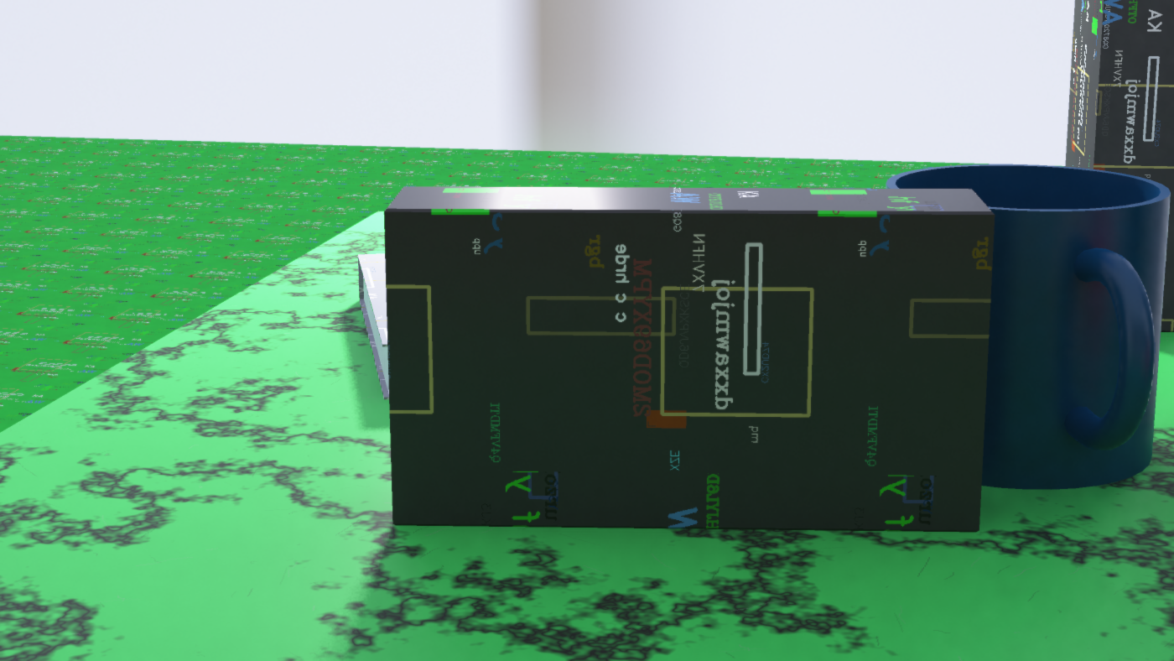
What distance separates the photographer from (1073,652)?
480 millimetres

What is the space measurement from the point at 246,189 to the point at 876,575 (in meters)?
4.392

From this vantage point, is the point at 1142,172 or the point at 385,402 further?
the point at 1142,172

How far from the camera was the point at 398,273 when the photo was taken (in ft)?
1.812

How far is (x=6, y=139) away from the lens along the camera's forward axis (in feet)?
18.544

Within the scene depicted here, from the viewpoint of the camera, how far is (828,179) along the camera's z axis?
4924 mm

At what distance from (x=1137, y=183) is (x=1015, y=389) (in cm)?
9.3

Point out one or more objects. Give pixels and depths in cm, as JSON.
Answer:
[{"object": "mug", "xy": [1067, 320], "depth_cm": 58.9}]

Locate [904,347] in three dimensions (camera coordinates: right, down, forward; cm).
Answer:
(9.1, 0.5, 55.1)

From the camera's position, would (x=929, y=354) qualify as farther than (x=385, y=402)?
No

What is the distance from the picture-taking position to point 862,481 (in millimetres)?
561

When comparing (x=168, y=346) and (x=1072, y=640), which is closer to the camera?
(x=1072, y=640)

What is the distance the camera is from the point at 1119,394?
563 mm

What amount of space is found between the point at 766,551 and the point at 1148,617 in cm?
10.7

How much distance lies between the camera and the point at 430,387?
560 mm

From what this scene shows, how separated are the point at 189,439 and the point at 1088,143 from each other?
0.390 m

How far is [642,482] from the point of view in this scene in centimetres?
56.4

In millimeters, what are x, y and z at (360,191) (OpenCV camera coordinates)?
(-562, -344, 4775)
